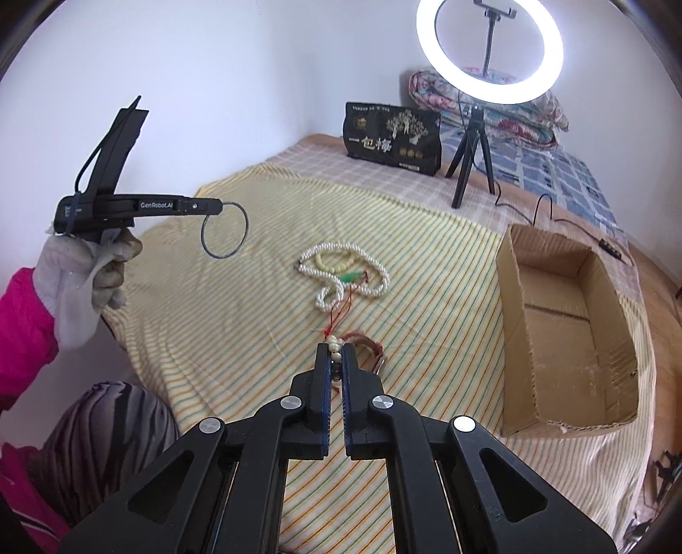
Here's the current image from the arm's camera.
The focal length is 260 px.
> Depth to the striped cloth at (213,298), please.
31.7 cm from the camera.
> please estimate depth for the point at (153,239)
About 42.8 cm from the camera.
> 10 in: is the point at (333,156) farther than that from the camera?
Yes
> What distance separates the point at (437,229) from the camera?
Approximately 37.6 cm.
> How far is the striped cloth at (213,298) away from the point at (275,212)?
approx 19.3 cm
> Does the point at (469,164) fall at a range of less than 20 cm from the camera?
No
